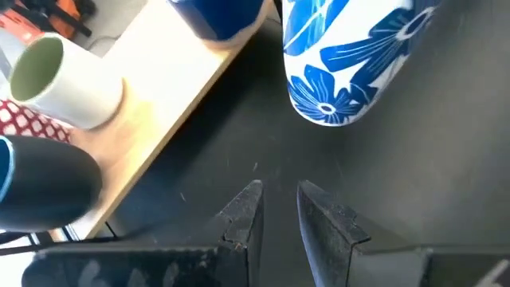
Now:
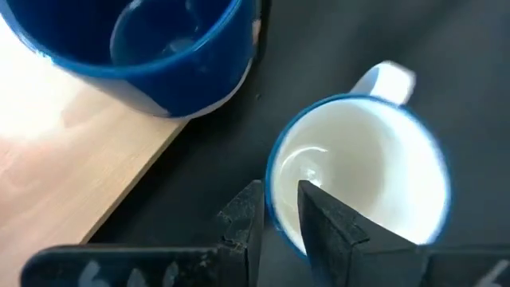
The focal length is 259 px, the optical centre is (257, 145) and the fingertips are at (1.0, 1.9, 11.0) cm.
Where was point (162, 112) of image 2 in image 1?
[213, 36]
